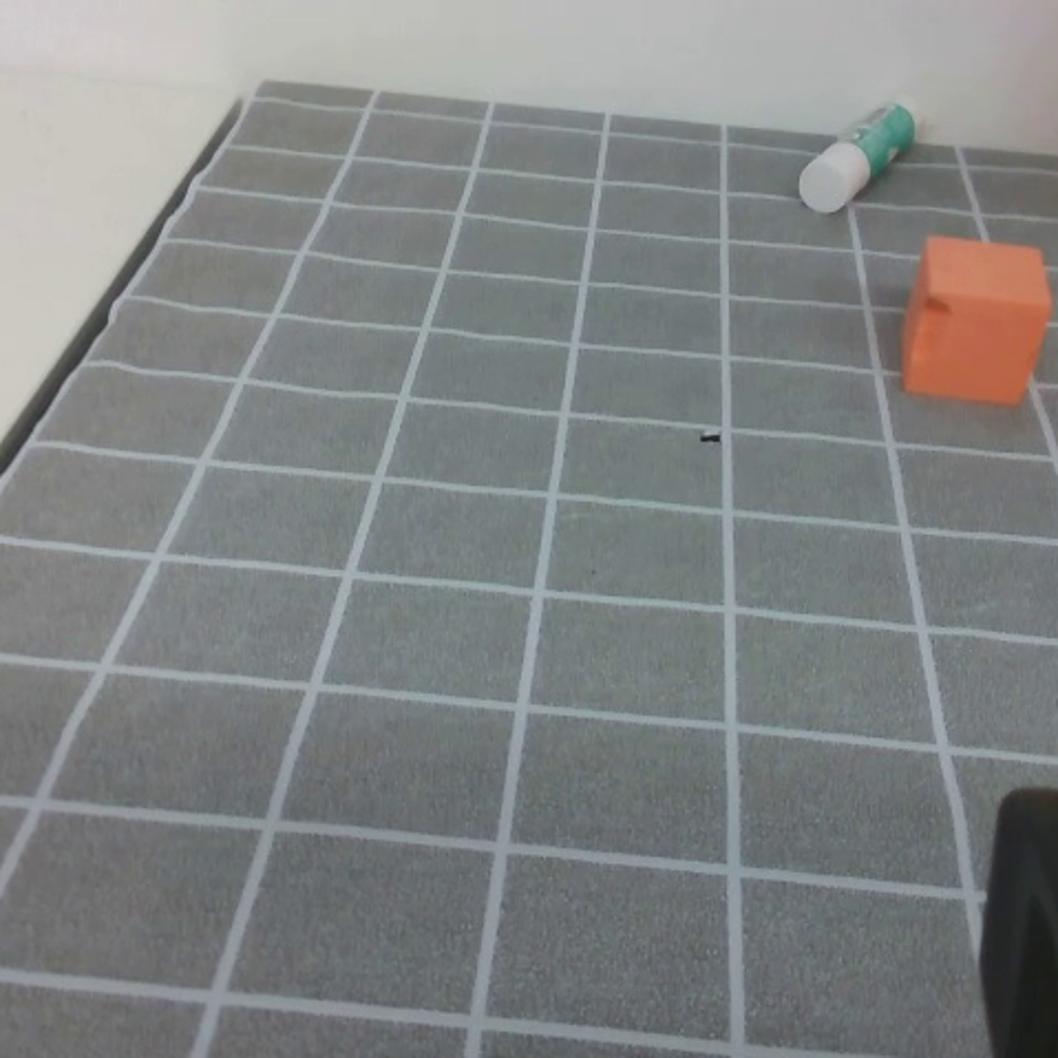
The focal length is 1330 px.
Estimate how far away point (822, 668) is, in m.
0.338
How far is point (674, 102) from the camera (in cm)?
58.1
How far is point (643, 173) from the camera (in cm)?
54.8
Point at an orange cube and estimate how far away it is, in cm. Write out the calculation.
Position in the image: (984, 303)
Endpoints: (968, 397), (987, 244)
Size in the image = √((987 - 968)² + (397 - 244)²) = 154 px
True size ≈ 4.9 cm
Distance = focal length · true size / size in the image = 1330 · 4.9 / 154 = 42.3 cm
